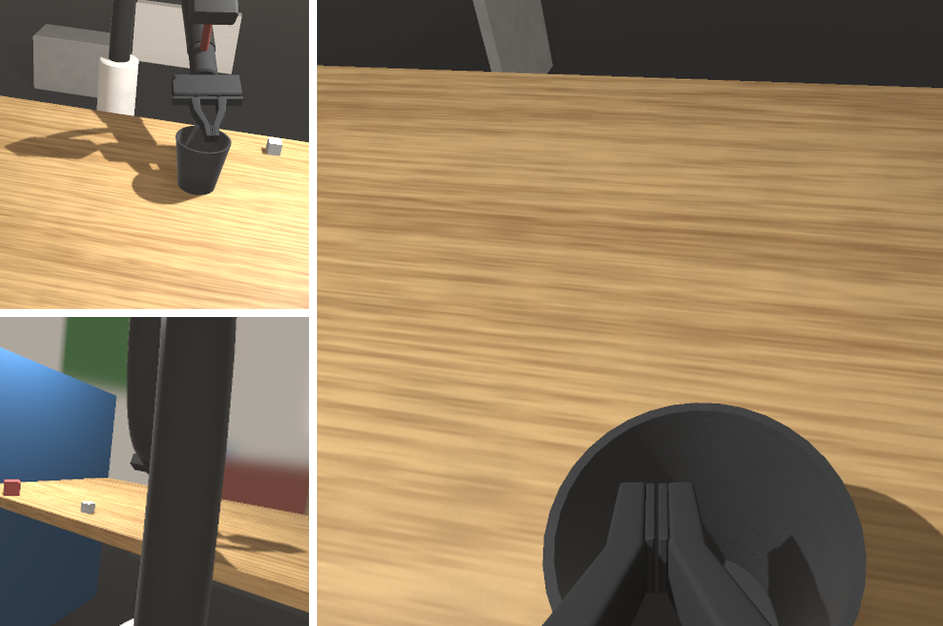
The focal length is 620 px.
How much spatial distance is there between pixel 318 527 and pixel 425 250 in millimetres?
181

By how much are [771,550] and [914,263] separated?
20.6 centimetres

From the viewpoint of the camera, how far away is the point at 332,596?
24.6 cm

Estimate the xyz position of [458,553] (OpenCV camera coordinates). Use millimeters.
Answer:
(-69, 97, 252)

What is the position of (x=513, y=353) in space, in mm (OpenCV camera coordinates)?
(-60, 21, 325)

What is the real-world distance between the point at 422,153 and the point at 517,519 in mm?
318

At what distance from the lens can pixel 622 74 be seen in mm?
1966

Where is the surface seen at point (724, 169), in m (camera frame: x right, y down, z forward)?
(0.066, -0.101, 0.427)

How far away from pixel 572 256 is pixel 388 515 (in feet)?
0.57

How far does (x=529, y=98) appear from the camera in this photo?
1.722 ft

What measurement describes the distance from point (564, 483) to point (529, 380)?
0.14 m

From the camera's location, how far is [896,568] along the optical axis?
0.752 feet

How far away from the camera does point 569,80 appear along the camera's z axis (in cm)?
54.2

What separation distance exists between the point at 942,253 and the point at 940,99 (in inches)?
7.46

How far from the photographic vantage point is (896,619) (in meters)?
0.22

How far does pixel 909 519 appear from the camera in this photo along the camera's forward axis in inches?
9.51

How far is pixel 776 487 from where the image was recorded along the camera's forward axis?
19.4 cm

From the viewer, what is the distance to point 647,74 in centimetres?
195.2
